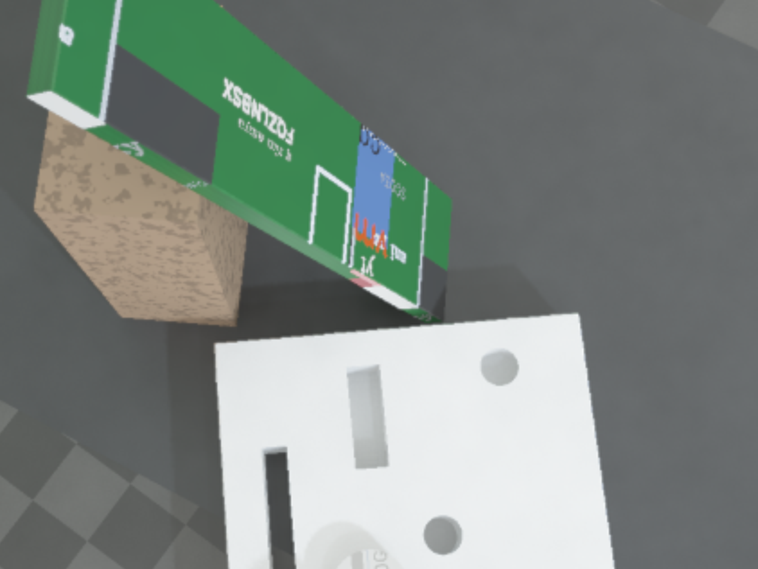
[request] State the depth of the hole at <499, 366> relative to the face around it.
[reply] 0.010 m
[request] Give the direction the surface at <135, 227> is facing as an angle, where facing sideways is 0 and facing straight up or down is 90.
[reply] 0 degrees
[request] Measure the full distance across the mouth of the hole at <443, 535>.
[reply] 0.014 m
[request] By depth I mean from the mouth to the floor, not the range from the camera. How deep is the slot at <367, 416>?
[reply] 0.014 m
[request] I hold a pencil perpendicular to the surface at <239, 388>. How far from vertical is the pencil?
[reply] 0 degrees
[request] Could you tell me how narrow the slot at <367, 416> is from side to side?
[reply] 0.012 m
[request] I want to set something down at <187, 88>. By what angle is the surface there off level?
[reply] 59 degrees
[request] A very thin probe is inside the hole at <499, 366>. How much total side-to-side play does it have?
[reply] 0.014 m
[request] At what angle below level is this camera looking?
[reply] 74 degrees
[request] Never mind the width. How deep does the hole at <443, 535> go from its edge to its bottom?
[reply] 0.018 m
